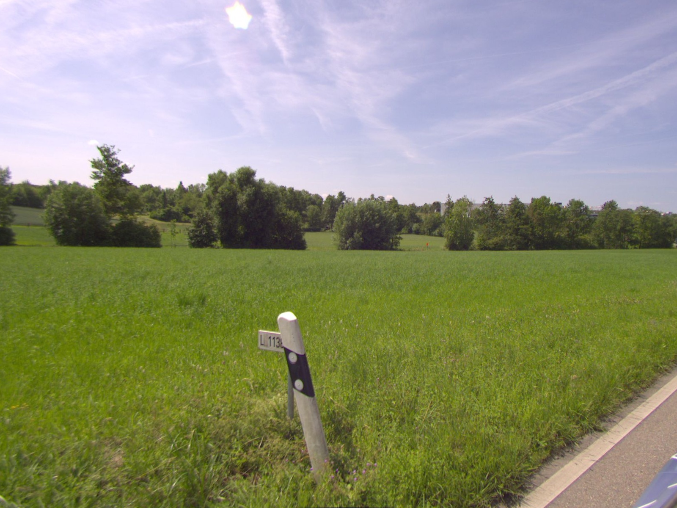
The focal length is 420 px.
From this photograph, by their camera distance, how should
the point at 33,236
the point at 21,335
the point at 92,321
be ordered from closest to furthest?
the point at 21,335 → the point at 92,321 → the point at 33,236

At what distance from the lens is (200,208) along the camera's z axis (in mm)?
66861

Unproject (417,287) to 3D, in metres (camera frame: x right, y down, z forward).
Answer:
(2.16, 0.88, 11.34)

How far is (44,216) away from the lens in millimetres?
55410

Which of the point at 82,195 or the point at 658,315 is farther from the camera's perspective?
the point at 82,195

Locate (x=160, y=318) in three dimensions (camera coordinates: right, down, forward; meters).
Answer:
(-2.88, 1.00, 6.89)

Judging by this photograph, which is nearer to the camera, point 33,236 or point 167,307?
point 167,307

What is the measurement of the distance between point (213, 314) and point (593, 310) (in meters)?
7.83

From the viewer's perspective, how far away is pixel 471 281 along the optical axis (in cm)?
1342

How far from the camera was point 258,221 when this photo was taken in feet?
229

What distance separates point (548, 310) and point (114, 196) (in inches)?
2571

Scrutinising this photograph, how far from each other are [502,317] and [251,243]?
6765cm

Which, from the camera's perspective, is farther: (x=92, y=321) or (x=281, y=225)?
(x=281, y=225)

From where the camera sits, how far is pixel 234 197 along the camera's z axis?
69524 mm

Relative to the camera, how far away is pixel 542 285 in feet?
43.7

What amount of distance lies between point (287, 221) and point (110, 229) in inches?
1120

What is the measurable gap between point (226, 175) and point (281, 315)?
218 ft

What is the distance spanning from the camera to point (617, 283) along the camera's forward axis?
52.6 feet

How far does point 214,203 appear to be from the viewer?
68428mm

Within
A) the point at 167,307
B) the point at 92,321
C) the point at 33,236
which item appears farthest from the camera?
the point at 33,236

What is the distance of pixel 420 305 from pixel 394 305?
0.57m

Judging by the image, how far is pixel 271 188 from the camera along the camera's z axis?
2801 inches

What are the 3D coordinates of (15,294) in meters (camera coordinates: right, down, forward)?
(-6.63, 0.80, 8.78)
